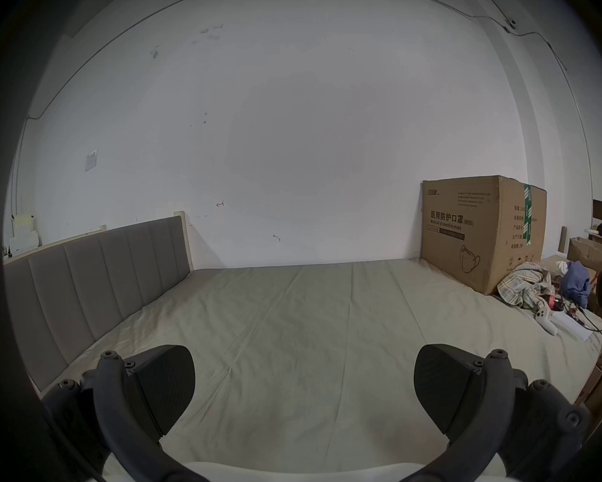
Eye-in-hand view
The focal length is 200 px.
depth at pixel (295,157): 42 inches
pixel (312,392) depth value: 13 inches
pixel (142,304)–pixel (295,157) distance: 42 inches
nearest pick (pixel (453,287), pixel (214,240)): Pixel (453,287)
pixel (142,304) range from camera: 27 inches
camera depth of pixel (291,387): 14 inches
